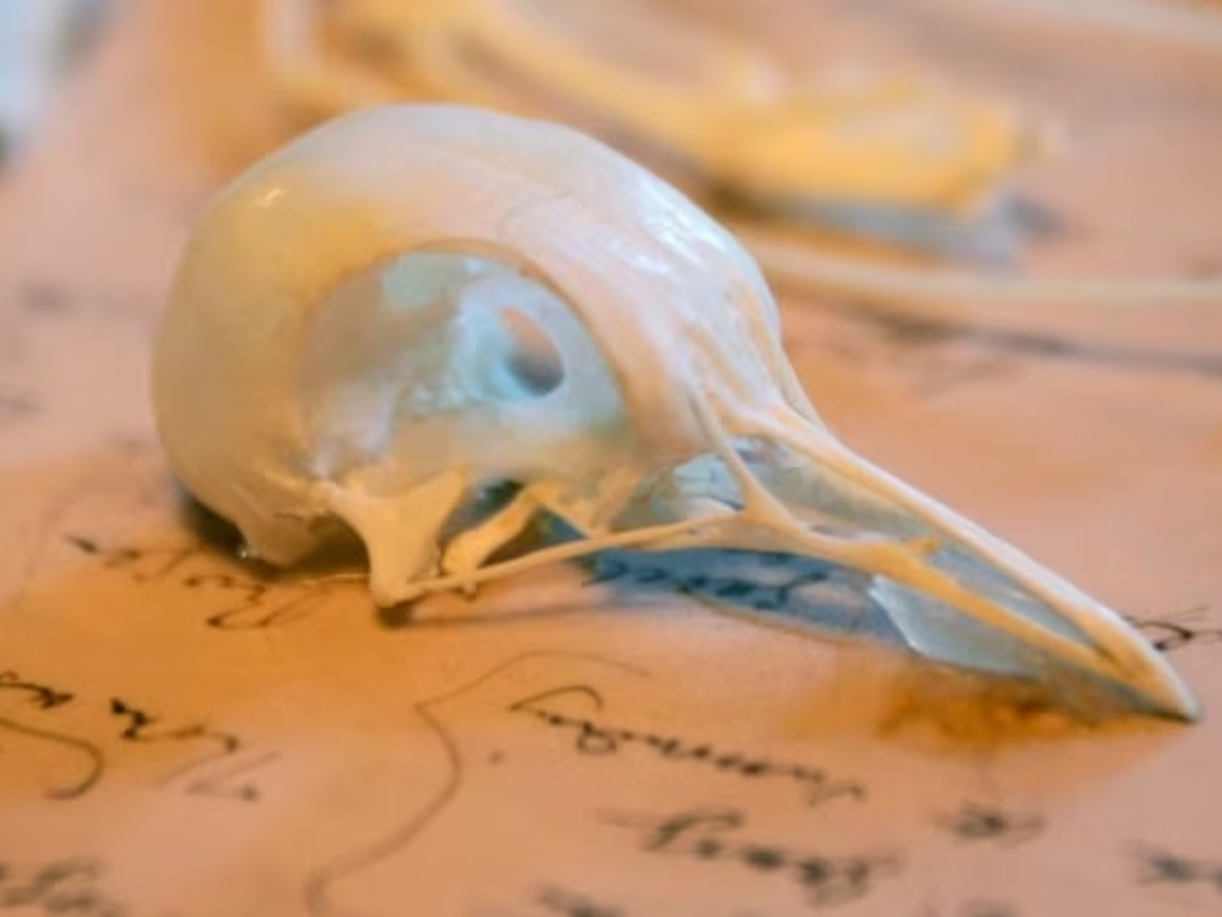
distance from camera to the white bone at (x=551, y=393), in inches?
6.1 in
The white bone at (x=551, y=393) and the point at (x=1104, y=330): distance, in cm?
4.0 cm
